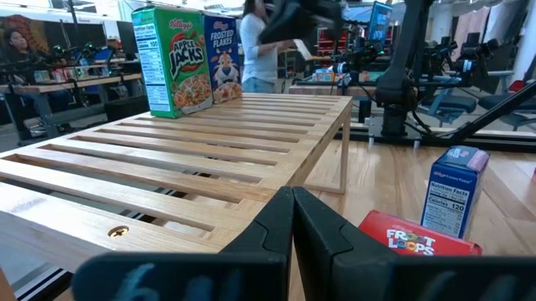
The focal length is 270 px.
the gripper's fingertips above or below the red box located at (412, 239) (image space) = Above
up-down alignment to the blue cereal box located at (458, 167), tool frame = Down 2.2 inches
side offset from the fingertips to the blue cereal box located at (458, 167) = Right 7.3 inches
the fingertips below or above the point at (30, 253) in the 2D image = Above
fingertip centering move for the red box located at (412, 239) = Right 3.3 inches, down 2.3 inches
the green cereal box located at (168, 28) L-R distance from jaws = Left 4.9 inches
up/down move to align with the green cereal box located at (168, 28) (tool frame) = Up 3.3 inches
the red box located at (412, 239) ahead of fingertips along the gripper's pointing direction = 2.0 inches
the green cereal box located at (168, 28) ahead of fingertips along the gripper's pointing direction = 9.1 inches
